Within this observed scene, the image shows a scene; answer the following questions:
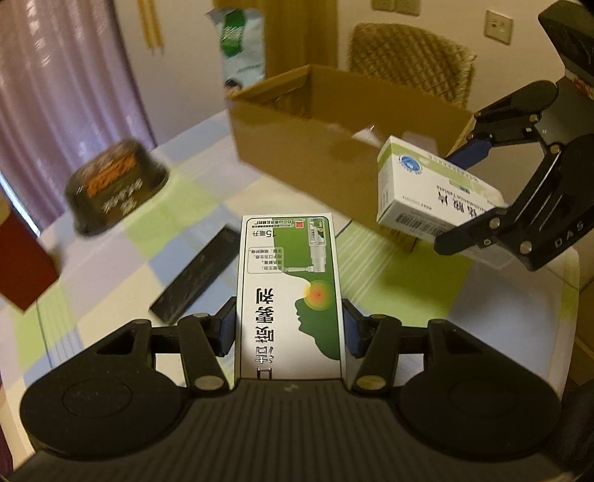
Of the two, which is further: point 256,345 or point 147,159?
point 147,159

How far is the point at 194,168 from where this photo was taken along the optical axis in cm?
48.2

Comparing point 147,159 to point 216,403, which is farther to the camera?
point 147,159

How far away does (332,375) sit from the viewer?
0.118 meters

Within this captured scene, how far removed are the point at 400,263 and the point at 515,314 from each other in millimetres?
174

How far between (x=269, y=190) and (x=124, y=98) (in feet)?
3.795

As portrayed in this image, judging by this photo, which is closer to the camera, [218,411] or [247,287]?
[218,411]

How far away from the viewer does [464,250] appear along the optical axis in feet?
0.523

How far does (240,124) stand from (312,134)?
0.148 m

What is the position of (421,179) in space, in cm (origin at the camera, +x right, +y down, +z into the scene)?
(8.6, -3.8, 16.6)

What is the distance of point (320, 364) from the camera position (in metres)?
0.121

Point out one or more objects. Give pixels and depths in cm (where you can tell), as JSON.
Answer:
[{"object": "black food tub", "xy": [115, 185], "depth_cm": 38.1}, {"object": "open cardboard box", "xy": [297, 148], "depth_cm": 35.1}, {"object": "wicker chair", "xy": [408, 56], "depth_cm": 65.2}, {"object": "dark red box", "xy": [22, 260]}, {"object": "black remote", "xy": [197, 278], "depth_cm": 31.2}]

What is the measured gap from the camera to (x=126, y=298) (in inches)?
12.25

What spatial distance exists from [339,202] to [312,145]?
0.088 meters

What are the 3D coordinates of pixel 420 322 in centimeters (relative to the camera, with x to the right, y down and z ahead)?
(14.2, 9.4, 26.7)

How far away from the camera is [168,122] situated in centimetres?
104.7

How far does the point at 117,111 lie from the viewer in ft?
3.480

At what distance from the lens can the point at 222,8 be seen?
0.475 m
